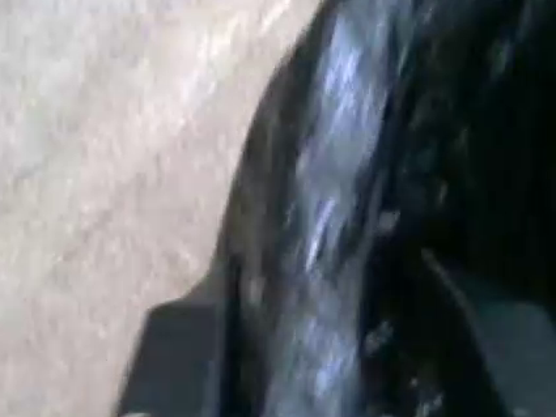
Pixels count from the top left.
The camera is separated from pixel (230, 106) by forty-two centimetres.
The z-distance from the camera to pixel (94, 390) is thirty-three centimetres.
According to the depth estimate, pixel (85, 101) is thirty-nine centimetres from the camera.
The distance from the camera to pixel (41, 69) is thirty-nine centimetres.
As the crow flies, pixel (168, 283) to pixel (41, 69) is twelve centimetres.
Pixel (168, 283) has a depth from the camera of thirty-seven centimetres.
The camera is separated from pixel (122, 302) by thirty-five centimetres.
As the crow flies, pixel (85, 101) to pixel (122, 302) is ten centimetres.
